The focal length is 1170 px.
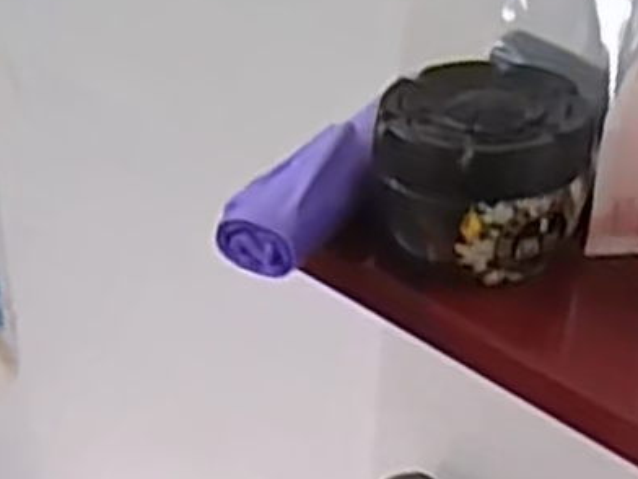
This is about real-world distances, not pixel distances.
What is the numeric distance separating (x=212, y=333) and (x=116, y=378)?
10.7cm

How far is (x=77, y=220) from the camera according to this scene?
1.063 metres

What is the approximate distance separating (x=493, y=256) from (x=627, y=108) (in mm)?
58

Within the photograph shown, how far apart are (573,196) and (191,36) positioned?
2.322 ft

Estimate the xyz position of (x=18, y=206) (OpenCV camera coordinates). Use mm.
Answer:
(-275, -32, 1050)

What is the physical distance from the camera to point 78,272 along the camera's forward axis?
3.582 ft

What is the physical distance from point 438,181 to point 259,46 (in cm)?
71.7

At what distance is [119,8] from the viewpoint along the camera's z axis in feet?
3.327

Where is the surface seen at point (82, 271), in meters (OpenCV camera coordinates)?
(-0.224, 0.029, 1.092)

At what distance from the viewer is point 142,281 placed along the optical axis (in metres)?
1.103

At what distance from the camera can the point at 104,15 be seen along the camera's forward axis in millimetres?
1010

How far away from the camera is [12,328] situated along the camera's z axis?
3.664 feet

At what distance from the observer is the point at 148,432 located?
113.8cm

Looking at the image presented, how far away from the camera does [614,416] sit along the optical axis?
0.354m

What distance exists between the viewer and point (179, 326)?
1118mm

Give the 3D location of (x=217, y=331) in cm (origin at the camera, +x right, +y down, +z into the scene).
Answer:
(-9.8, 8.8, 111.7)

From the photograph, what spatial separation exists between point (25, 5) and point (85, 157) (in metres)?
0.148
